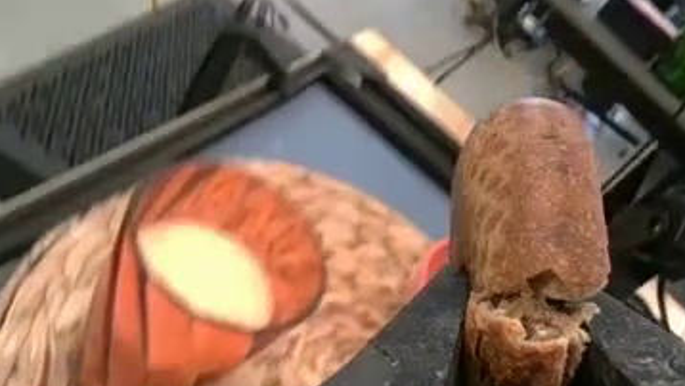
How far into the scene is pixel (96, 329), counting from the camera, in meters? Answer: I'd estimate 0.285 m.
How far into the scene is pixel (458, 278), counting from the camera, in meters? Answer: I'd estimate 0.096 m.
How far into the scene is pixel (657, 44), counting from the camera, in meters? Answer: I'd estimate 0.858 m.
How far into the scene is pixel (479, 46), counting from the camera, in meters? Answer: I'd estimate 3.407 m.
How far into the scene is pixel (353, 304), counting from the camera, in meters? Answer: I'd estimate 0.443 m.
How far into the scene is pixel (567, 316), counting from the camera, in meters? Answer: I'd estimate 0.080 m.
